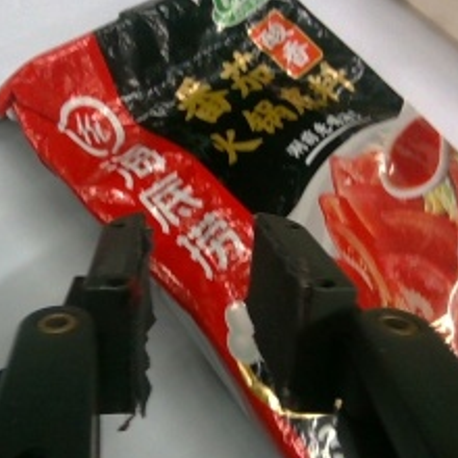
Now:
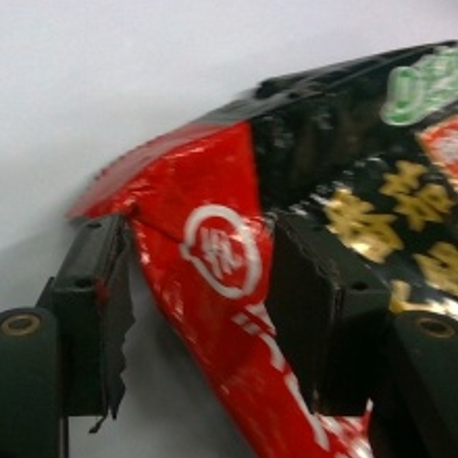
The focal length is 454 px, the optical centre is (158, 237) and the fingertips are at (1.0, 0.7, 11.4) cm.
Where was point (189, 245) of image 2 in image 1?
[64, 125]
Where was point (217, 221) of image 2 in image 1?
[86, 109]
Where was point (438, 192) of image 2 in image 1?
[264, 71]
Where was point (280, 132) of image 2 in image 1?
[123, 38]
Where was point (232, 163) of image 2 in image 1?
[89, 64]
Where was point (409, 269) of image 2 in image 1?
[236, 122]
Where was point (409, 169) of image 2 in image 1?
[240, 57]
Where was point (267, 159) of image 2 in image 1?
[117, 59]
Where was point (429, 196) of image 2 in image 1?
[257, 74]
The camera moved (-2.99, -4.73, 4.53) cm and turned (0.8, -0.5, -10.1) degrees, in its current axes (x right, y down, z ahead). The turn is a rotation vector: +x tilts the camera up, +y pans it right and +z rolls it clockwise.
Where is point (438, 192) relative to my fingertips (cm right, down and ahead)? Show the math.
Match in image 1: (264, 71)
Lens distortion: small
With the camera's turn undone = (264, 71) rotated by (-0.8, 0.5, 10.1) degrees = (295, 99)
Disparity in x = 295 - 438 = -143 px
Pixels from centre = 295 - 158 = 137 px
Depth = (focal length · move right - pixels from centre · move ahead) / disparity = (454 · (-2.99) - 137 · 4.53) / (-143) = (-1357.46 - 620.61) / (-143) = -1978.07 / (-143) = 13.8 cm
Right of the camera = (x - centre x) · depth / focal length = (438 - 158) · 13.8 / 454 = 8.5 cm
Down from the camera = (y - centre y) · depth / focal length = (192 - 237) · 13.8 / 454 = -1.4 cm
From the fingertips = (right, down, depth) - fingertips = (8.5, -1.4, 13.8) - (1.0, 0.7, 11.4) = (7.5, -2.1, 2.4) cm
Between the fingers? no
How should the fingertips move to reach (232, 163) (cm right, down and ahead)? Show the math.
Match in image 1: (89, 64)
Lens distortion: small
With the camera's turn undone = (89, 64) rotated by (-0.8, 0.5, 10.1) degrees = (124, 62)
Disparity in x = 124 - 232 = -108 px
Pixels from centre = 124 - 158 = -34 px
Depth = (focal length · move right - pixels from centre · move ahead) / disparity = (454 · (-2.99) - (-34) · 4.53) / (-108) = (-1357.46 - (-154.02)) / (-108) = -1203.44 / (-108) = 11.1 cm
Right of the camera = (x - centre x) · depth / focal length = (232 - 158) · 11.1 / 454 = 1.8 cm
Down from the camera = (y - centre y) · depth / focal length = (163 - 237) · 11.1 / 454 = -1.8 cm
From the fingertips = (right, down, depth) - fingertips = (1.8, -1.8, 11.1) - (1.0, 0.7, 11.4) = (0.8, -2.5, -0.3) cm
Between the fingers? no
